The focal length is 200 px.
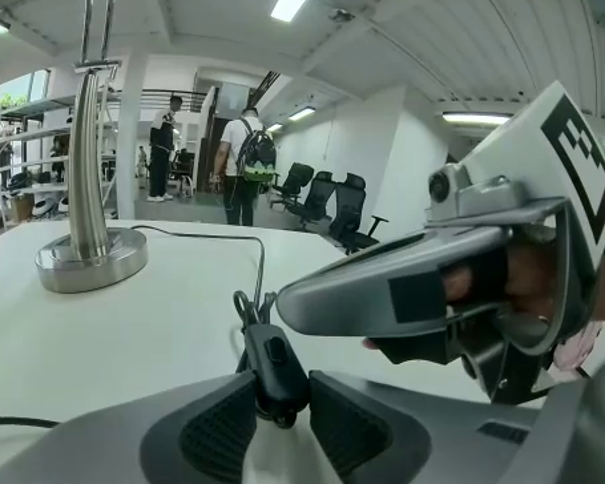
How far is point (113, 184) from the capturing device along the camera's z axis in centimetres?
231.4

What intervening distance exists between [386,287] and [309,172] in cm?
451.0

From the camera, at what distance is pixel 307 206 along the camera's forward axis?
3339mm

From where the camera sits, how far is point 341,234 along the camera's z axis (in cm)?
240.6

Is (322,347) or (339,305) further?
(322,347)

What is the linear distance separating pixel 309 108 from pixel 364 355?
4.743m

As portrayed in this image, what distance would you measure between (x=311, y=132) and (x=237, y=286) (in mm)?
5345

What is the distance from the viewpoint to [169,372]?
0.100 metres

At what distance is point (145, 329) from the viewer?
0.418 feet

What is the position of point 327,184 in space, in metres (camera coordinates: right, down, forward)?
(0.405, -0.924, 3.219)

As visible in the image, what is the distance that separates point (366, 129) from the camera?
3.260 m

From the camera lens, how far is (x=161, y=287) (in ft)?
0.600

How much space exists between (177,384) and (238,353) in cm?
5.2

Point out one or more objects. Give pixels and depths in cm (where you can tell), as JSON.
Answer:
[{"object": "black inline switch", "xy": [278, 358], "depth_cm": 9.5}, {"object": "cord", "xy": [261, 266]}]

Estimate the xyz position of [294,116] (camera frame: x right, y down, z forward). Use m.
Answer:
(-0.134, -2.966, 4.474)

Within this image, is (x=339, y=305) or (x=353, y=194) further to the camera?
(x=353, y=194)

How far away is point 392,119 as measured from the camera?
2.793 m
